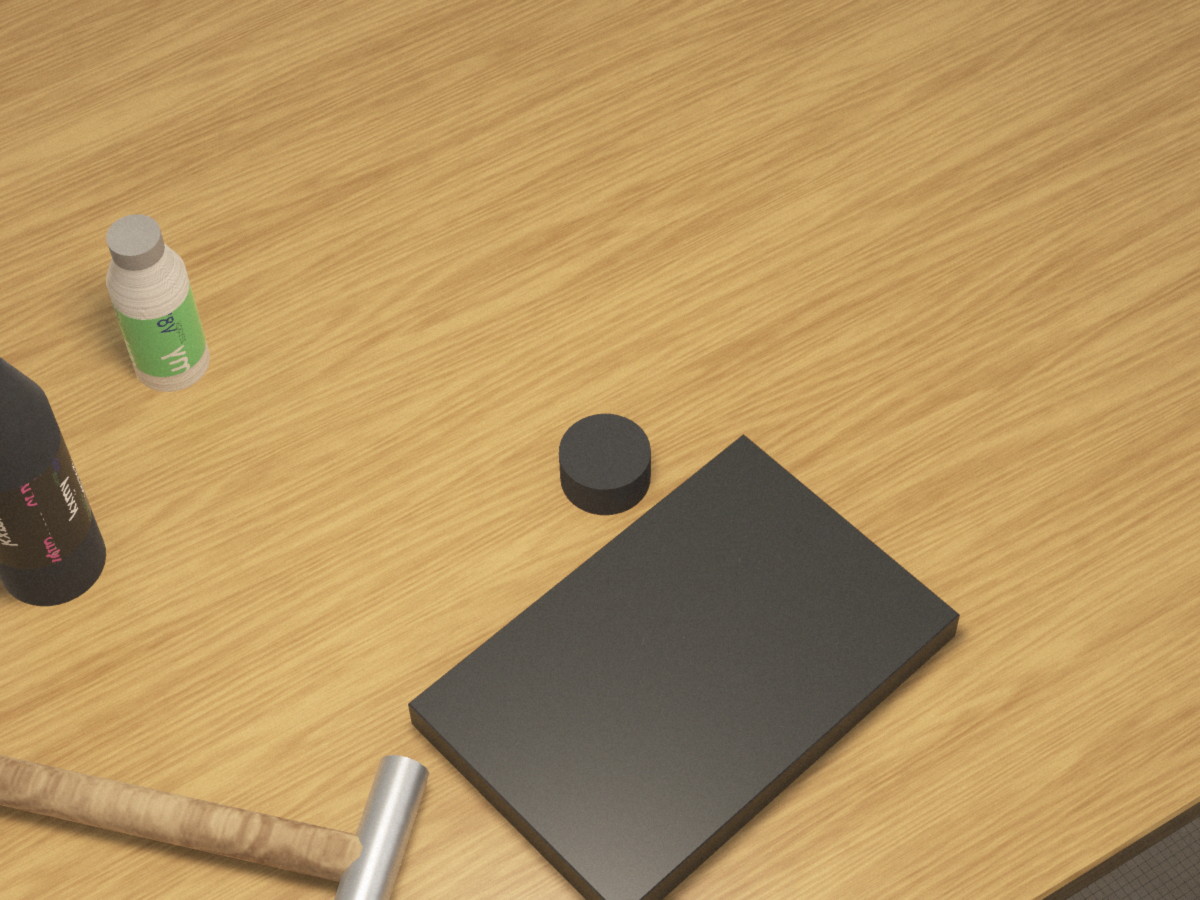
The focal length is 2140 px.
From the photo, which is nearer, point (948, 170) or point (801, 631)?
point (801, 631)

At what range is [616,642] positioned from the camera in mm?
1142

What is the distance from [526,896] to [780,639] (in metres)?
0.191

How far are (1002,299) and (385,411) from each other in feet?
1.242

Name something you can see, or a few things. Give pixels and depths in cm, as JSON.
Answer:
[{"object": "cap", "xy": [605, 464], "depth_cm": 120.4}]

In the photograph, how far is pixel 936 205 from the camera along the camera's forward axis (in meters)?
1.343

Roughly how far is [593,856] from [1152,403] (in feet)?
1.439

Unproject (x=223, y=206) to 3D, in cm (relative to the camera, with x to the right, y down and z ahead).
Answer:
(-23.8, -15.4, 135.4)

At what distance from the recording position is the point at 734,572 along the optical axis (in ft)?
3.823

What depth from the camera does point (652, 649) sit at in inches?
44.86

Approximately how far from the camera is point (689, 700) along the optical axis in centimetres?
112.2

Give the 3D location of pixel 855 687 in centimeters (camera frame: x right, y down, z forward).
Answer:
(13.4, 12.5, 112.4)

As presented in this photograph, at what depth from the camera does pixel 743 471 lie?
1.203m

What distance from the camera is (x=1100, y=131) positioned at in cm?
137.6

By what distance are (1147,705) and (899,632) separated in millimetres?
138

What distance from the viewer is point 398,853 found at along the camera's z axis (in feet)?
3.550

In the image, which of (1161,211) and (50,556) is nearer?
(50,556)
